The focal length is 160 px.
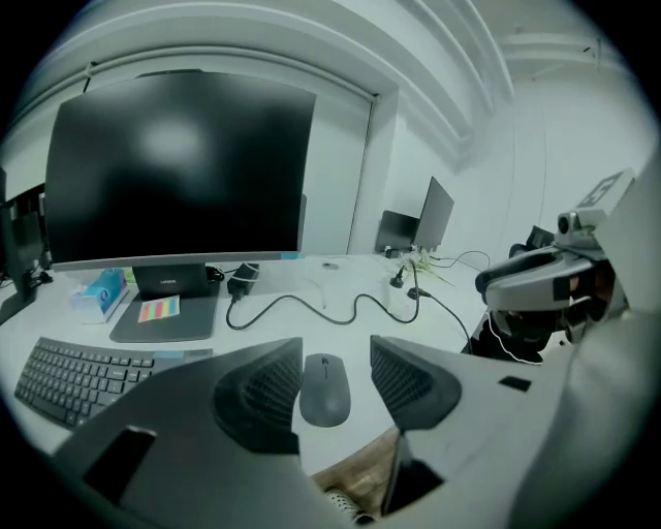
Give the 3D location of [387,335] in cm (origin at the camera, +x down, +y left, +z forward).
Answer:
(14.9, -11.3, 29.2)

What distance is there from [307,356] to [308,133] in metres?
0.367

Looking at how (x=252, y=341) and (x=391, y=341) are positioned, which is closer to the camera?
(x=391, y=341)

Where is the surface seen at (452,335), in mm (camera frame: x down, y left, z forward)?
(176, -292, 302)

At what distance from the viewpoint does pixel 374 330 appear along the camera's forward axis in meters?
0.303

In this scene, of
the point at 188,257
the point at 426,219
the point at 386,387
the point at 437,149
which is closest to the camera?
the point at 386,387

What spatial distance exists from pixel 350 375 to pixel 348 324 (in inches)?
4.46

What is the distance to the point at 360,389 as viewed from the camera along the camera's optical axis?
0.600 ft

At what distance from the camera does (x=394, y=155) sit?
2.356 feet

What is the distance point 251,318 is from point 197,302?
0.126m

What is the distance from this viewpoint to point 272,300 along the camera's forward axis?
0.344m

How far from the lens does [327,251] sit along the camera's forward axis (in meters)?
1.011

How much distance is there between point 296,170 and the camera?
239 millimetres

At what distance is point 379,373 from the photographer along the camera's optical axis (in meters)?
0.082

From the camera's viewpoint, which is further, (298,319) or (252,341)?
(298,319)

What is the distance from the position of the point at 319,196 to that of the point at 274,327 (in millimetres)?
762

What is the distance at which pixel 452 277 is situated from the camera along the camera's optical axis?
2.313 feet
